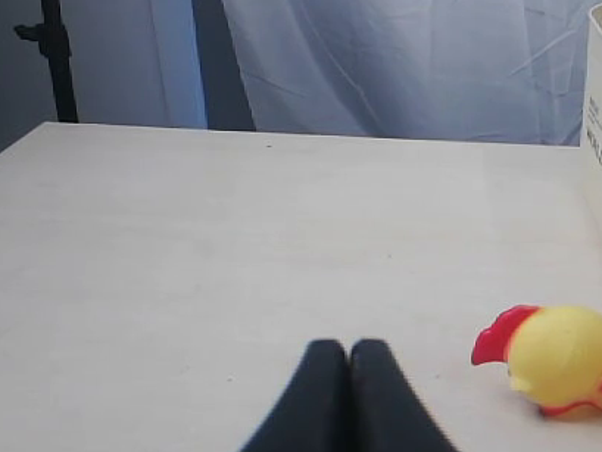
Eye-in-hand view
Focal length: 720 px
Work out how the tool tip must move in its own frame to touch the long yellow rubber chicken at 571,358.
right by 10.8 centimetres / down by 12.4 centimetres / forward by 20.0 centimetres
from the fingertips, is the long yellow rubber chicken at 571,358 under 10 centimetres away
no
